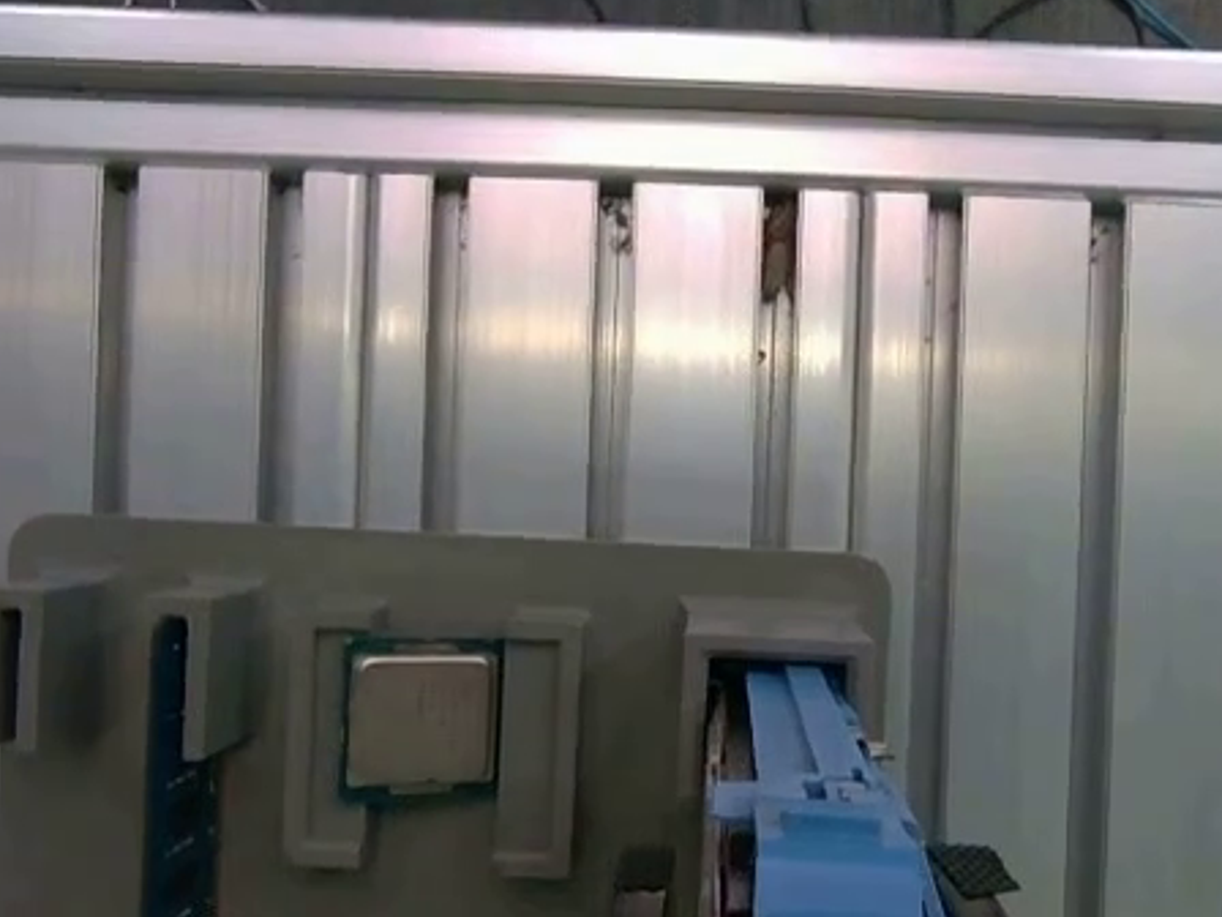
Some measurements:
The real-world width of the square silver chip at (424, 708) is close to 3.2 centimeters.
